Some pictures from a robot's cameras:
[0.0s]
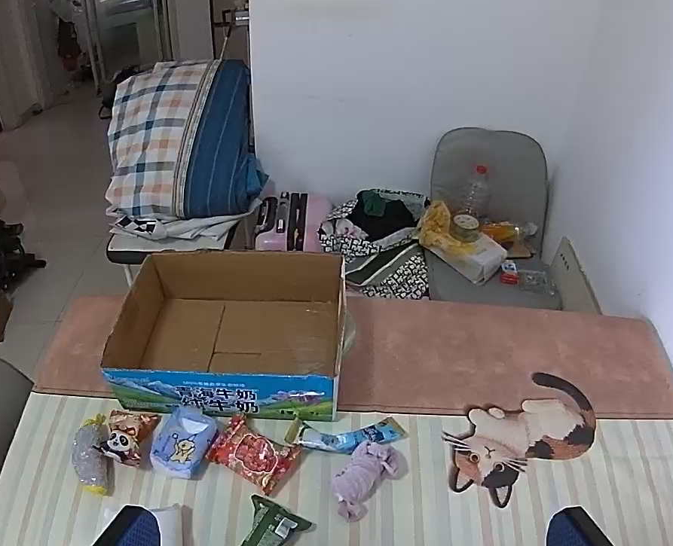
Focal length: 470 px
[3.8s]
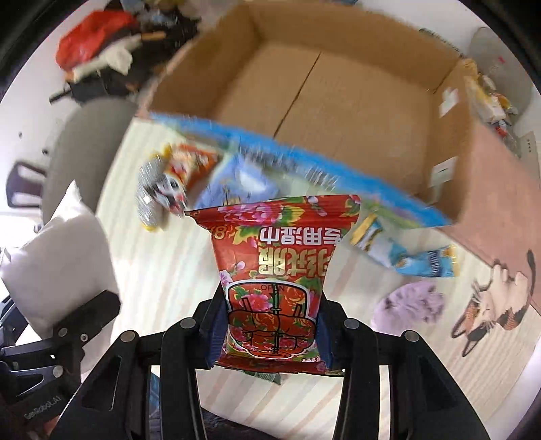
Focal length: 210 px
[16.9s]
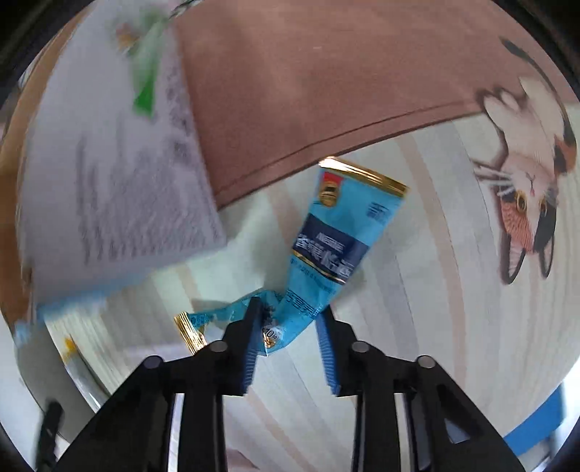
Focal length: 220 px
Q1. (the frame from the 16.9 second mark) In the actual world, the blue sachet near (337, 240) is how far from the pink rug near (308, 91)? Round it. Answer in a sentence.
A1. The real-world distance between the blue sachet near (337, 240) and the pink rug near (308, 91) is approximately 10 cm.

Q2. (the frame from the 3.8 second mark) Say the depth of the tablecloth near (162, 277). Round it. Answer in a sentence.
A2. The tablecloth near (162, 277) appears at a camera distance of 31 cm.

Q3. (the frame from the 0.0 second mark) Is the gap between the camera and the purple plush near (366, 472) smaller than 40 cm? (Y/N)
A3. N.

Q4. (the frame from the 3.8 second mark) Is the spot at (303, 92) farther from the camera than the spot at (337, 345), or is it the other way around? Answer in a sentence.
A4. Of the spot at (303, 92) and the spot at (337, 345), the one with the larger depth is the spot at (303, 92).

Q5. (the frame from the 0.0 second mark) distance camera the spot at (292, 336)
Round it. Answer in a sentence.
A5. The distance between the lens and the spot at (292, 336) is 77 cm.

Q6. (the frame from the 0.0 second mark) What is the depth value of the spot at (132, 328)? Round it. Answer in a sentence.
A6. From the look of it, the spot at (132, 328) is 70 cm from the camera.

